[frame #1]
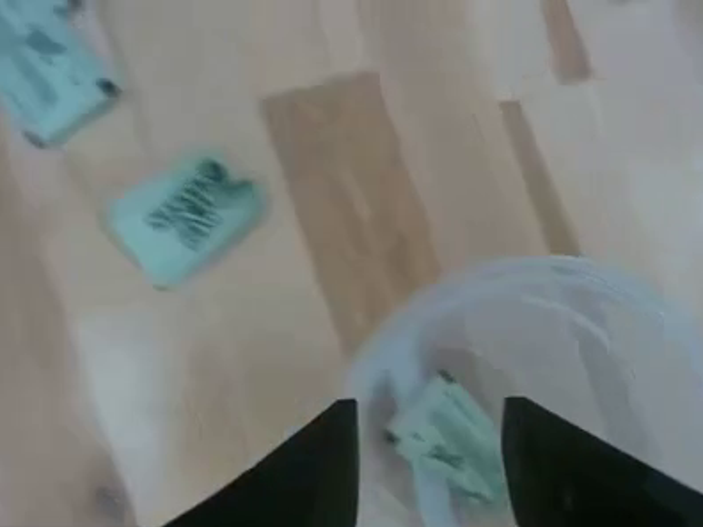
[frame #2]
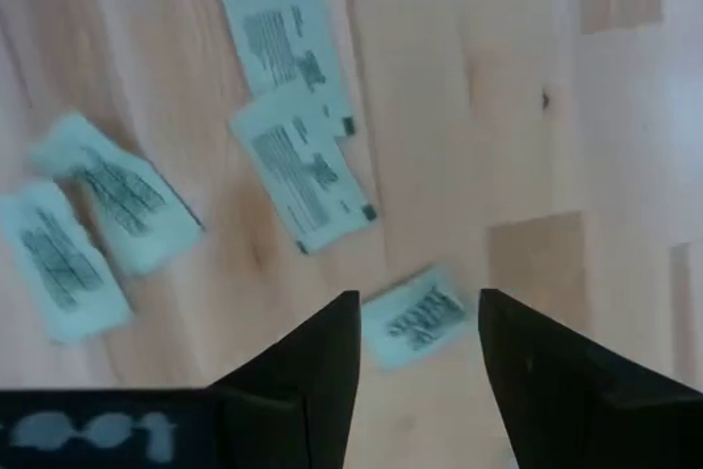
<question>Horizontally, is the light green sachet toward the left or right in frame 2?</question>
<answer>left</answer>
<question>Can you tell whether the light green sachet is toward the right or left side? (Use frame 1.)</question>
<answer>left</answer>
